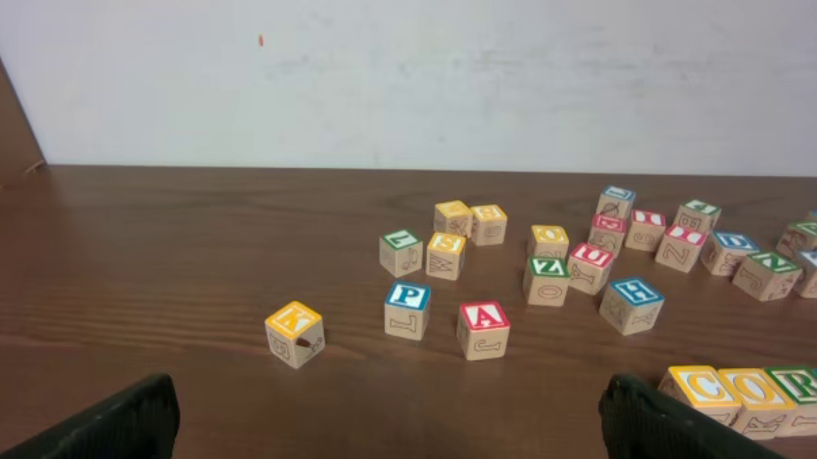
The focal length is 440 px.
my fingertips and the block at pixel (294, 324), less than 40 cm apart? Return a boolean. True
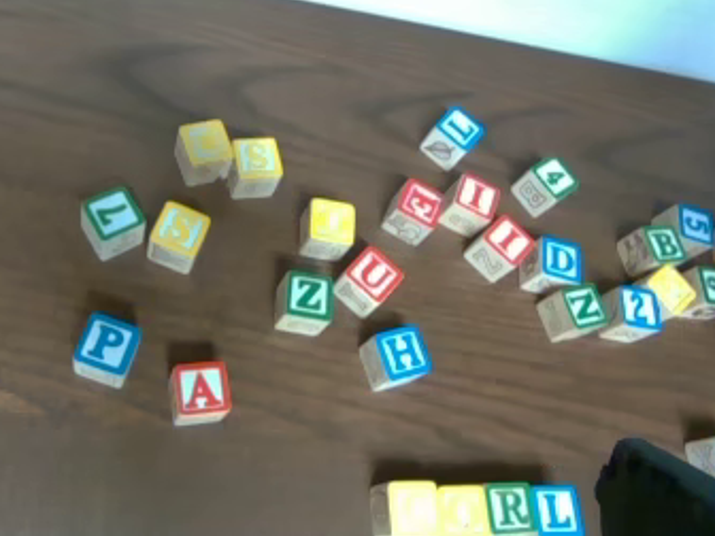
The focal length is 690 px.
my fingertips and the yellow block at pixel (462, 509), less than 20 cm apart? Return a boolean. False
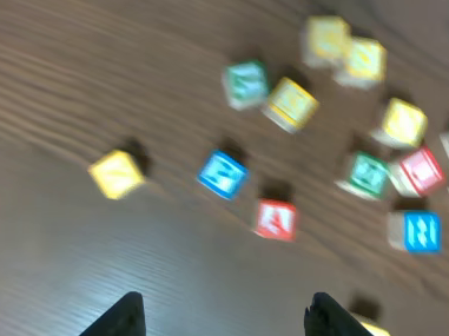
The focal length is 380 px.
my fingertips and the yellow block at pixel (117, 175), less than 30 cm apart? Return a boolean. True
